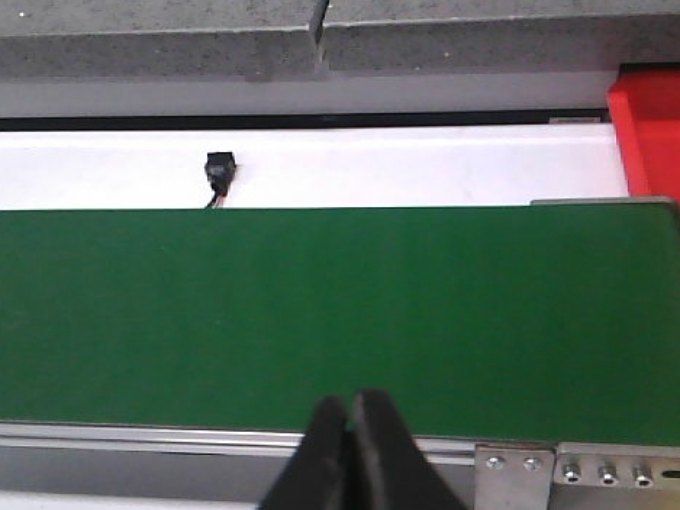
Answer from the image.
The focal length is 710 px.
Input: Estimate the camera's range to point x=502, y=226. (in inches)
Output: I'd say 15.2 in.
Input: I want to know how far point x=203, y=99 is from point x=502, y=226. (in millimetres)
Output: The distance is about 311 mm.
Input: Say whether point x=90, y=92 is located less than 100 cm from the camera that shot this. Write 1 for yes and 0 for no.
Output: 1
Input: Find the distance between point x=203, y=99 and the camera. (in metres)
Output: Point x=203, y=99 sits about 0.594 m away.
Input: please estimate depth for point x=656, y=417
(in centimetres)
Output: 29.7 cm from the camera.
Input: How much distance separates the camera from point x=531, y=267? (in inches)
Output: The depth is 14.3 in.
